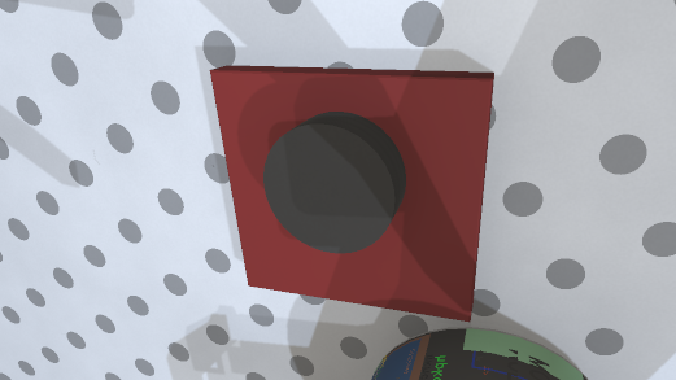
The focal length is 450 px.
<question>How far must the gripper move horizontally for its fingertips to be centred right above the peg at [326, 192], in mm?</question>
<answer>49</answer>
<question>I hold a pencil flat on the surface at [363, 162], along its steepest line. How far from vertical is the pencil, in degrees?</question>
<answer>90</answer>
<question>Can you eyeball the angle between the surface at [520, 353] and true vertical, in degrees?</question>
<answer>0</answer>
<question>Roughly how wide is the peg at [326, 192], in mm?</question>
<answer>37</answer>
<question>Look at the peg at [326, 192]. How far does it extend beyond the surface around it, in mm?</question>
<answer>13</answer>
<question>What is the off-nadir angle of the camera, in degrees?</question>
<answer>31</answer>
